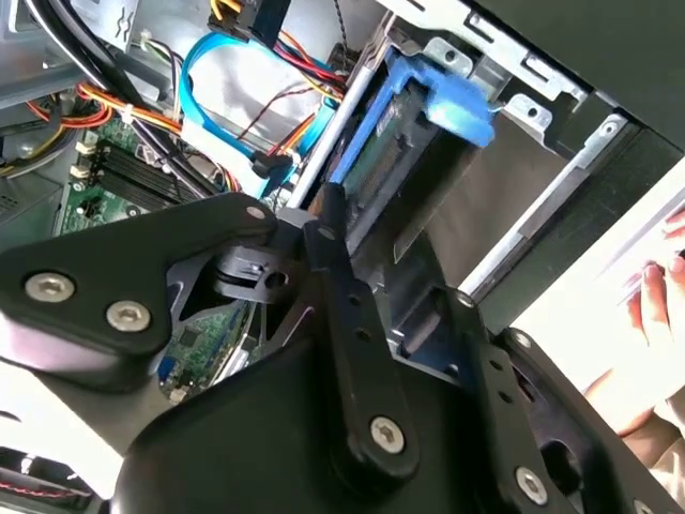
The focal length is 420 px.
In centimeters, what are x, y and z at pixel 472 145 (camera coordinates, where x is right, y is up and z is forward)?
(3.8, 3.1, 12.1)

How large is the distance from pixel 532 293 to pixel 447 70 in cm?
9.2

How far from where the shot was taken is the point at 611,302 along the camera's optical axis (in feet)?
1.259

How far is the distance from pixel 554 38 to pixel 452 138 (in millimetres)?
42

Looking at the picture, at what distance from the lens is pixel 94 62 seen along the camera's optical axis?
20.0 centimetres

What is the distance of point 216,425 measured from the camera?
0.061 meters

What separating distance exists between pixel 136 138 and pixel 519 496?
321mm

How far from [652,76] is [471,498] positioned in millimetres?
130

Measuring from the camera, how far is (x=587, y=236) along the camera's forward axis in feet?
0.504

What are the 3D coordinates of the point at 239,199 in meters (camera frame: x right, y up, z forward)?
(-0.027, 0.014, 0.110)

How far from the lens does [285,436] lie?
0.211 feet

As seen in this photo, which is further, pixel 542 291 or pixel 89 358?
pixel 542 291

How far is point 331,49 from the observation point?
0.276 meters

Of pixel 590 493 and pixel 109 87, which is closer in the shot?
pixel 590 493

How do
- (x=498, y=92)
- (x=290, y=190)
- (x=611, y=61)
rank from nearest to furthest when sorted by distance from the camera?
(x=611, y=61)
(x=498, y=92)
(x=290, y=190)

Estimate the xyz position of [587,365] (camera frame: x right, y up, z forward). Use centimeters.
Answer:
(24.8, -11.2, 42.5)

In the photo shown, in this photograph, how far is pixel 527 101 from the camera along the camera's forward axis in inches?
5.71

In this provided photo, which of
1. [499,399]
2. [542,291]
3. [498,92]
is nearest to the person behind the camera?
[499,399]

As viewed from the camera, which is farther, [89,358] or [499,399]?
[499,399]

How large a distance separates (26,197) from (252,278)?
0.973ft

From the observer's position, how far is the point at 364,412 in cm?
6.6

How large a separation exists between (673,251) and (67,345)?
0.409 m

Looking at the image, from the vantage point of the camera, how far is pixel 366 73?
0.157 metres
